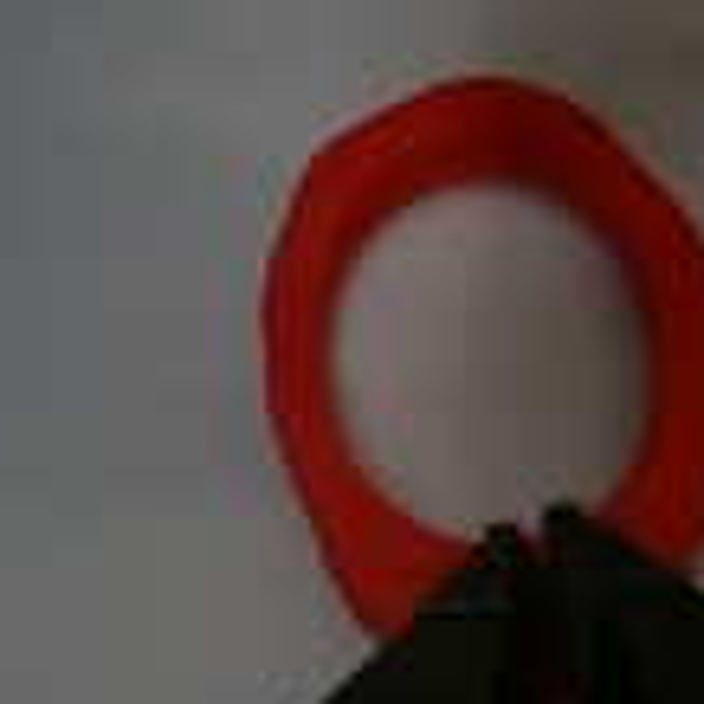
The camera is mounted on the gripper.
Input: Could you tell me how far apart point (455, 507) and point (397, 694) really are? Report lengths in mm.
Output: 47
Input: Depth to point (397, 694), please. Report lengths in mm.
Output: 98
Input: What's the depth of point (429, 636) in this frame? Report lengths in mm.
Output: 111
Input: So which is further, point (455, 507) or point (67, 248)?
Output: point (67, 248)
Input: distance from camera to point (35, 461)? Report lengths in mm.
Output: 163
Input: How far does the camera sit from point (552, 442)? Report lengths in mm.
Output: 145
